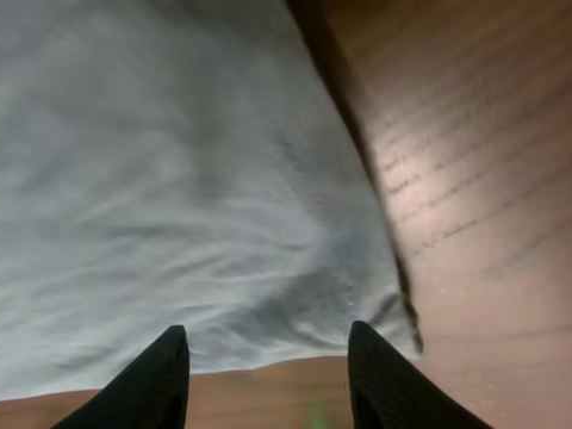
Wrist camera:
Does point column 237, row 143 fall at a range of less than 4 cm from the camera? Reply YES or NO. NO
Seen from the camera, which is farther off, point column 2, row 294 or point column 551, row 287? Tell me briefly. Point column 2, row 294, by depth.
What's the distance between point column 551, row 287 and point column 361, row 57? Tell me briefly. I get 9.9 cm.
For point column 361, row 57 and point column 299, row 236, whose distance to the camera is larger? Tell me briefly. Point column 299, row 236 is farther.
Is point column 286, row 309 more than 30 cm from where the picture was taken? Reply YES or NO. NO
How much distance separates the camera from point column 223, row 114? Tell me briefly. It's about 9.3 cm away.
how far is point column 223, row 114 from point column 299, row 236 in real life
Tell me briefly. ~4.4 cm
